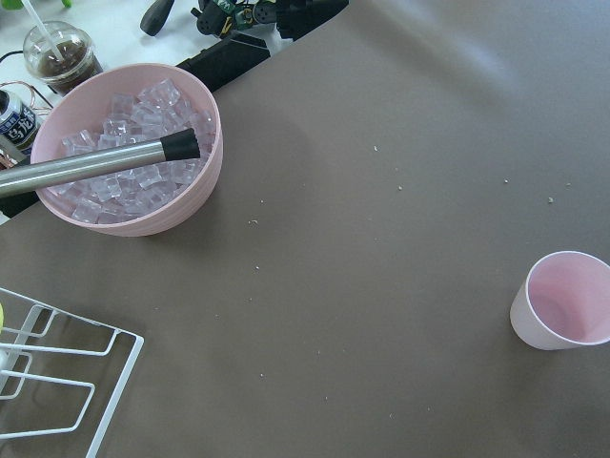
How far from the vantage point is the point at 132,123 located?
50.2 centimetres

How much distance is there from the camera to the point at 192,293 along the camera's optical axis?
1.557 ft

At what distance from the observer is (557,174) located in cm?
48.1

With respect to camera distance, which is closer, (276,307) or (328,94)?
(276,307)

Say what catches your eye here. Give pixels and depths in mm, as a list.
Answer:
- pink cup [564, 301]: 416 mm

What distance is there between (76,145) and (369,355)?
1.271 feet

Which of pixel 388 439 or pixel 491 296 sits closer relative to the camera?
pixel 388 439

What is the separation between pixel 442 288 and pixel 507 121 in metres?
0.220

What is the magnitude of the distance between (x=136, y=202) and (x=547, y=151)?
45.2 centimetres

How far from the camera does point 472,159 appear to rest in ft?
1.641

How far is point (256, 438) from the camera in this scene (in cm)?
41.0

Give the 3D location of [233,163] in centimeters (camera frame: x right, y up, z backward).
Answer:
(-8.6, 8.1, -53.5)

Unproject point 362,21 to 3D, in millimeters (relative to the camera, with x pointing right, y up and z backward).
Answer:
(78, 285, -602)

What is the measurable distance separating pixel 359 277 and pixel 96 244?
304 mm

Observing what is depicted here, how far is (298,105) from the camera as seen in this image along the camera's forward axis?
558 millimetres

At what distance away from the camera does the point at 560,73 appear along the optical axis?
20.95 inches

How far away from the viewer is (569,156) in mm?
488

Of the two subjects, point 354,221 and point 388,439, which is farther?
point 354,221
